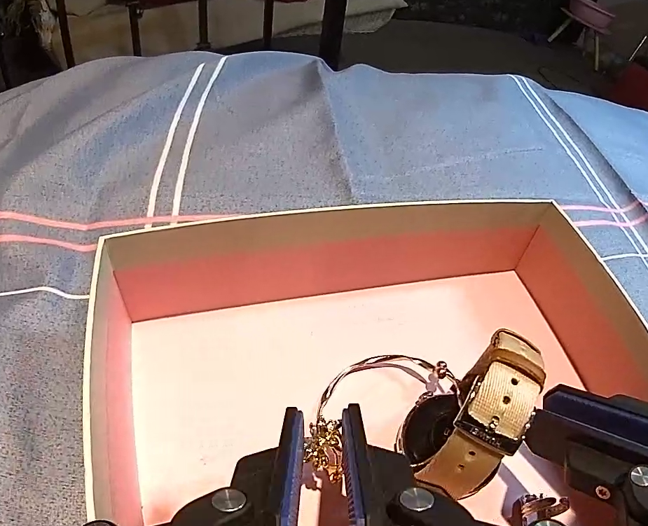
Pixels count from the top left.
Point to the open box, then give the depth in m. (326,218), 0.157 meters
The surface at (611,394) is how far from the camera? Approximately 0.153 meters.
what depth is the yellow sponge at I don't see the yellow sponge anywhere in the frame.
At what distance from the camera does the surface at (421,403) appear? It's 0.149 meters away.
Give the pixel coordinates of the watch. (494,410)
